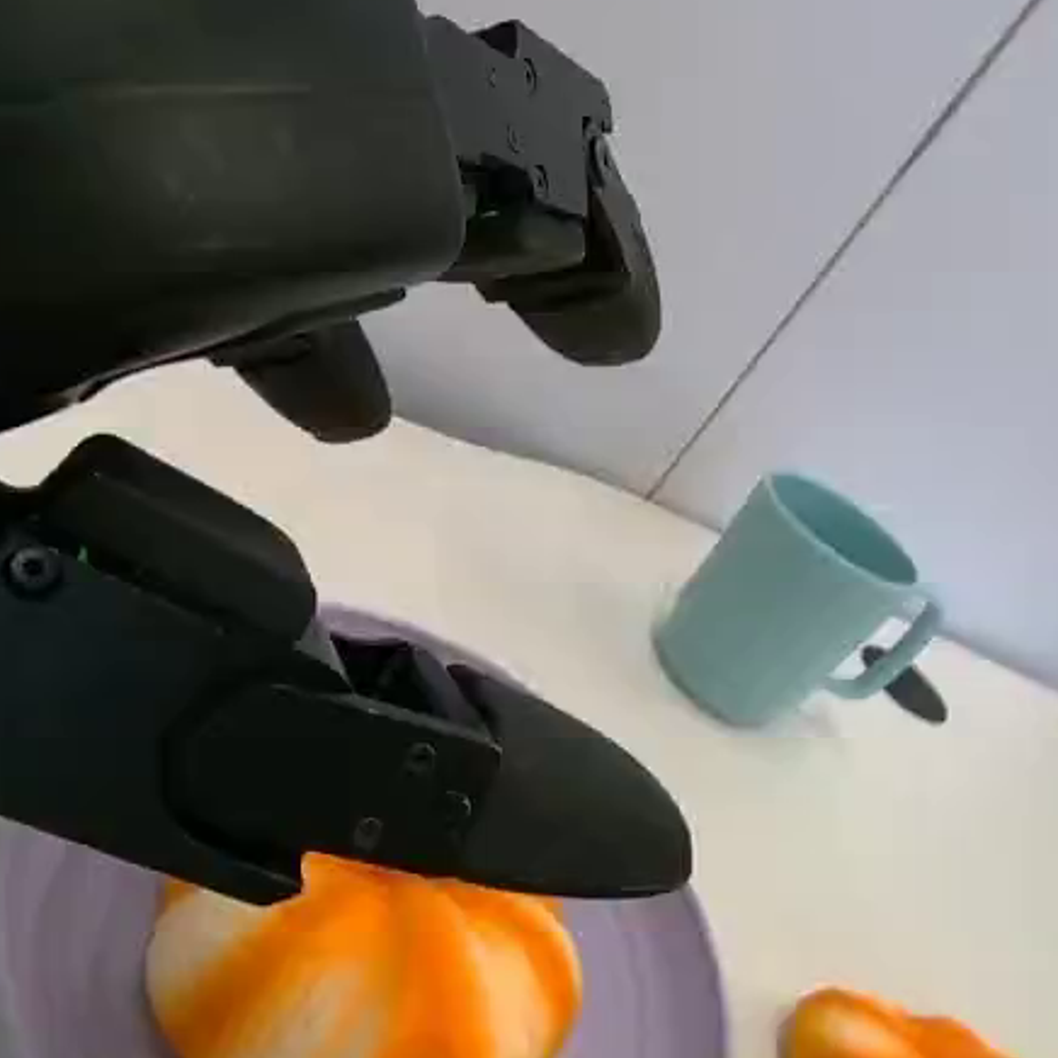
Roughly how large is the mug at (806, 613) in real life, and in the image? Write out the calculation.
Physical size ≈ 10.7 cm
Endpoints: (729, 719), (874, 522)
Size in the image = sqrt((874 - 729)^2 + (719 - 522)^2) = 245 px
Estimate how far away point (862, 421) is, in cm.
52.8
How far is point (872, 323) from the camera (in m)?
0.490
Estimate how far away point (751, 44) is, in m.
0.408
